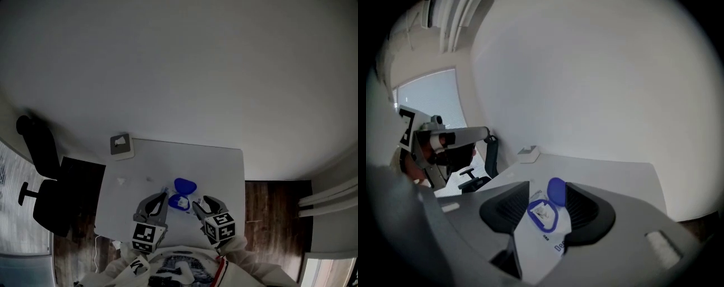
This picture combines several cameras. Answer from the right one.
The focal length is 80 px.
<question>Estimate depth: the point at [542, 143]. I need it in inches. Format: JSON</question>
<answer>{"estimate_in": 22.5}</answer>
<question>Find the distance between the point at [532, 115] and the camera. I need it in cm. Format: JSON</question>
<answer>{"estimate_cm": 50.8}</answer>
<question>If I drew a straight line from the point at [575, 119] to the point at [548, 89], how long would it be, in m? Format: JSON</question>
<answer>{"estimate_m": 0.195}</answer>
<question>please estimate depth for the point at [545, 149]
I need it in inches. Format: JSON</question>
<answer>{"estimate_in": 22.8}</answer>
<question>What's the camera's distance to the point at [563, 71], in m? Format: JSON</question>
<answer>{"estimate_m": 0.292}</answer>
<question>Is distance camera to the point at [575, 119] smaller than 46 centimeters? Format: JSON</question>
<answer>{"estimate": true}</answer>
